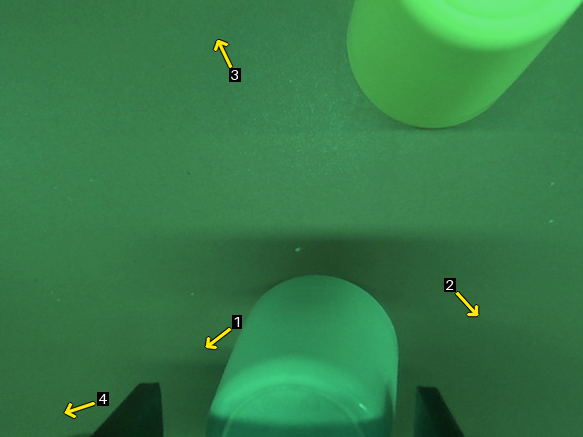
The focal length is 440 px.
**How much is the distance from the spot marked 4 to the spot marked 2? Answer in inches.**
8.3

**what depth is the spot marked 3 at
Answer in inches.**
8.0

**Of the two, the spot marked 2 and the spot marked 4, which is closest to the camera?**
spot marked 2

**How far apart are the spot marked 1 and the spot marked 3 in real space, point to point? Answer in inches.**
5.6

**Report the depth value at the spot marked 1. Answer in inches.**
8.4

